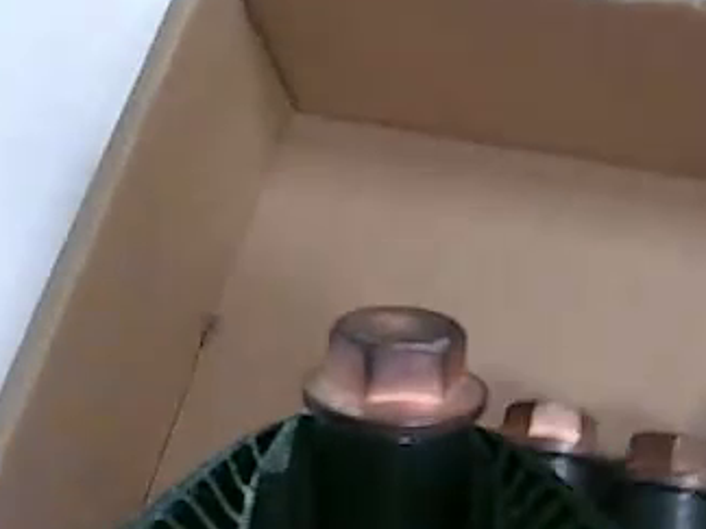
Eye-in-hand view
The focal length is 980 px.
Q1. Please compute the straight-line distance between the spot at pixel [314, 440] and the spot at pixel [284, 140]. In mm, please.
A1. 102

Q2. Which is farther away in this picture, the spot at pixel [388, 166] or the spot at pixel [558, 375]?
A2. spot at pixel [388, 166]

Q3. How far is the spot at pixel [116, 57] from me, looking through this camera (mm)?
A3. 241

